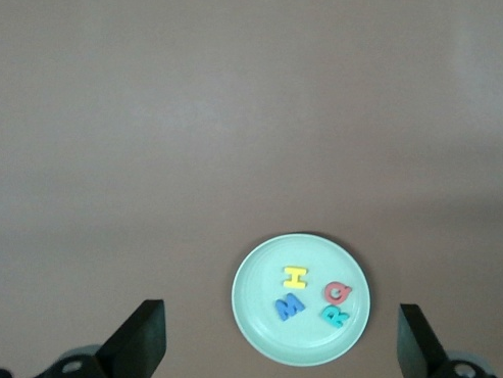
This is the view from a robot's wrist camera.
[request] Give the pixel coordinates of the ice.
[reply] I can't tell, because I don't see any ice.
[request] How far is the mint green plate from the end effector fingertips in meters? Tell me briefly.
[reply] From the fingertips, the distance to the mint green plate comes to 0.418 m.
